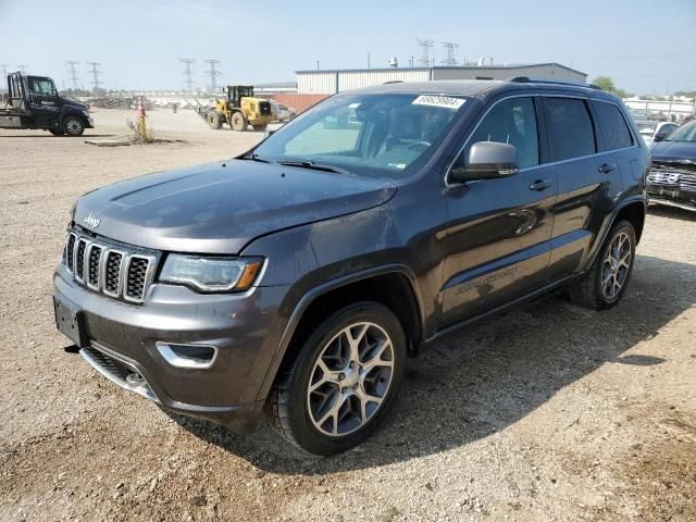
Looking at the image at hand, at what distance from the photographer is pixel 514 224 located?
3.57 metres

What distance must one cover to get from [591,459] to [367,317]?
139 cm

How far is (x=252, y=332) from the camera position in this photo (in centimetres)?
236

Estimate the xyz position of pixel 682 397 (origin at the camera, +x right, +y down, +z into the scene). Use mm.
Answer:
(2123, 867, 3557)

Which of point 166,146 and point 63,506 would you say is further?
point 166,146

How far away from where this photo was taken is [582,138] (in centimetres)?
437

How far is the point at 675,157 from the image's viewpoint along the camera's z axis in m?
9.07

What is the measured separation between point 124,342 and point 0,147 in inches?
762

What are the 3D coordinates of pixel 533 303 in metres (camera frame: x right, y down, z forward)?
(1.71, 0.40, 5.16)

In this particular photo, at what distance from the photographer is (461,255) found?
3223mm

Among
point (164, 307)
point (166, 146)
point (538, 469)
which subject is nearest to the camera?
point (164, 307)

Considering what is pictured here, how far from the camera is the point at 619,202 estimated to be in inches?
184

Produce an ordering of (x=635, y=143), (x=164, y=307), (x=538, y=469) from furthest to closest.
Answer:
(x=635, y=143) → (x=538, y=469) → (x=164, y=307)

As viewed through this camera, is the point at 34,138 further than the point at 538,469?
Yes

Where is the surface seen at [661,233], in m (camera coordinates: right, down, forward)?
(4.59, -0.41, 8.20)

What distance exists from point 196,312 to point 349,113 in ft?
7.12

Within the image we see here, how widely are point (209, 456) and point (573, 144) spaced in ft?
11.1

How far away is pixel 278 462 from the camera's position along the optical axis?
113 inches

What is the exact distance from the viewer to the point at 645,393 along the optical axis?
3.61 m

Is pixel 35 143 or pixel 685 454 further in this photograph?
pixel 35 143

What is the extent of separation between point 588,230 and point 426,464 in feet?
8.18

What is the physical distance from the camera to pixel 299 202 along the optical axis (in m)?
2.64

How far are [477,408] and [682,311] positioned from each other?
9.32 ft
